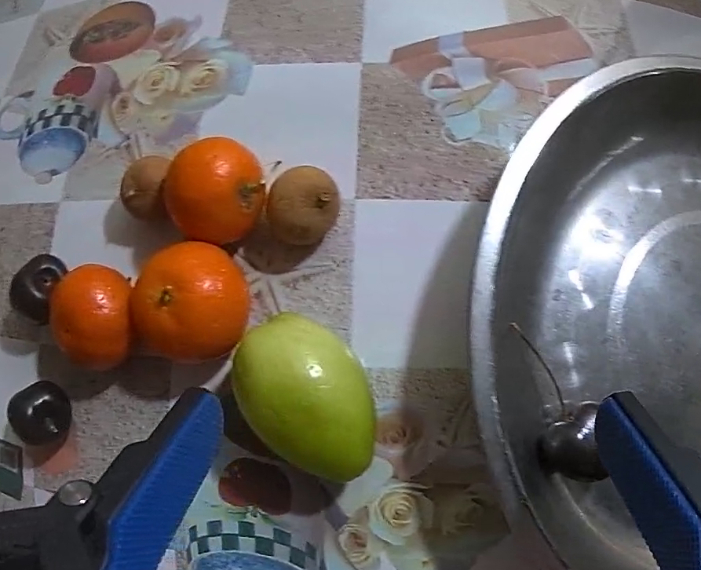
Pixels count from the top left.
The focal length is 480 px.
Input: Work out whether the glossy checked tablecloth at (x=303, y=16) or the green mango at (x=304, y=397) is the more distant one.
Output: The glossy checked tablecloth
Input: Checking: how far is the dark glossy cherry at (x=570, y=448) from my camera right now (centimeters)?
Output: Approximately 13.8 cm
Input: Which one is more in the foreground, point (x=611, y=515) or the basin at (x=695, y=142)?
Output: Point (x=611, y=515)
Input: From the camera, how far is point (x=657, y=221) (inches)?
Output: Approximately 6.6 in
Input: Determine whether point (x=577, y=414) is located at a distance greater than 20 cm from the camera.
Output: No
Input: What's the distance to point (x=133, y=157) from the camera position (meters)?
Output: Approximately 0.187 m
